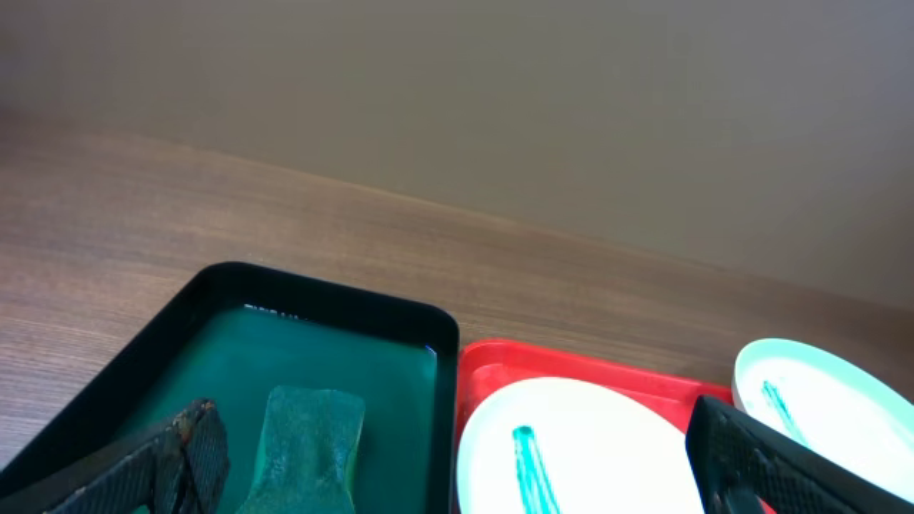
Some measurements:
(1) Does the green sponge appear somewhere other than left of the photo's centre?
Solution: no
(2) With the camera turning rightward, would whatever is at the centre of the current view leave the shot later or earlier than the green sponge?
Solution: later
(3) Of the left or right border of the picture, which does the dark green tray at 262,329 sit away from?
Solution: right
